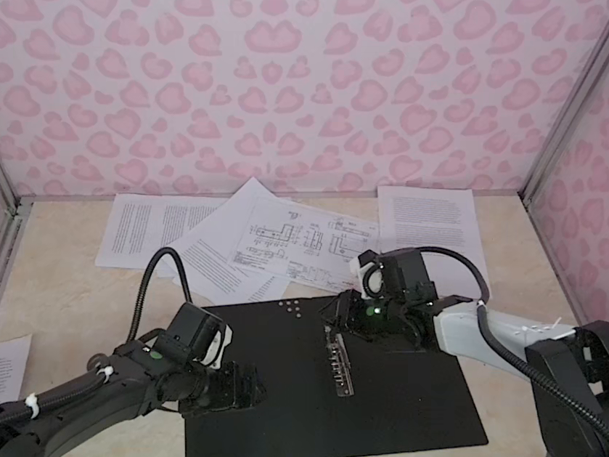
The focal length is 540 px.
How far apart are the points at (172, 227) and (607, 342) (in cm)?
83.7
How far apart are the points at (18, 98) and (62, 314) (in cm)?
43.3
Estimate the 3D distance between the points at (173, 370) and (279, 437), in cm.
31.5
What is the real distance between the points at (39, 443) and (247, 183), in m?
0.85
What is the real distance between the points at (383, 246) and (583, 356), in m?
0.60
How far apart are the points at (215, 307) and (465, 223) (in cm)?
57.7
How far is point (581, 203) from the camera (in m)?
1.09
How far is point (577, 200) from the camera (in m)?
1.11
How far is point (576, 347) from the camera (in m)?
0.54
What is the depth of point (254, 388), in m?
0.78
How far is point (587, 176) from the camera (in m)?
1.07
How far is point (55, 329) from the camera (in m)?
1.02
